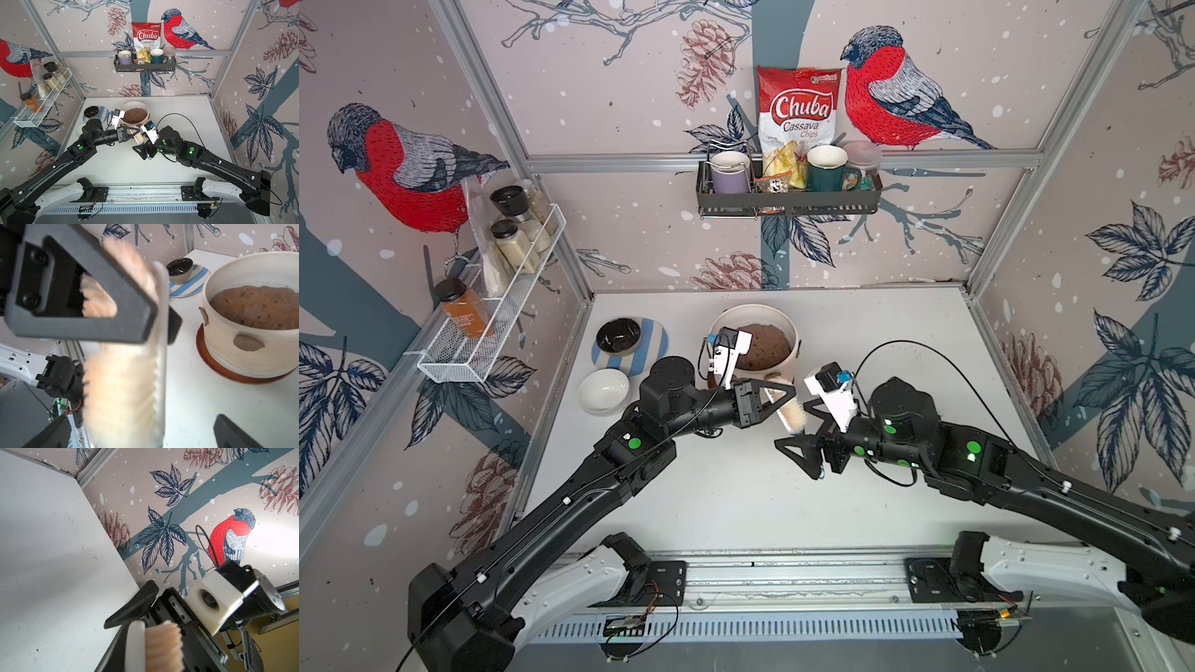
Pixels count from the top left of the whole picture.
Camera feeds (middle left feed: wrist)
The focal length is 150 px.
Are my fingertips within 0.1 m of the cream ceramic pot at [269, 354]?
No.

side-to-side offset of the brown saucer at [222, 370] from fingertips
18.5 cm right, more or less.

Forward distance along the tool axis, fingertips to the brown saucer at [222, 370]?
Around 21.0 cm to go.

